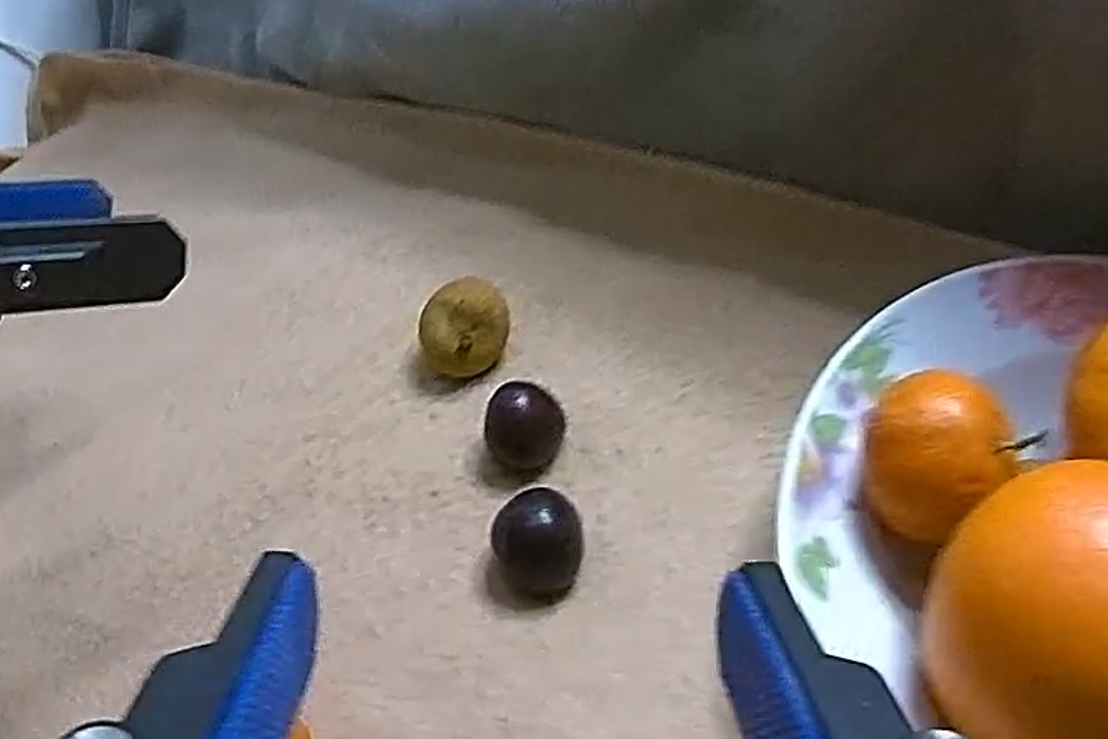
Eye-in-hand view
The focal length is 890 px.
will need to grip the yellowish-brown fruit seen at <463, 329>, how wide is it
Round it.
Answer:
3 centimetres
Give the 3D distance separating the mandarin seen at <938, 451> and the yellowish-brown fruit seen at <463, 329>. Round it.
Answer:
14 centimetres
Depth to the yellowish-brown fruit seen at <463, 329>, please. Round it.
Answer:
26 centimetres
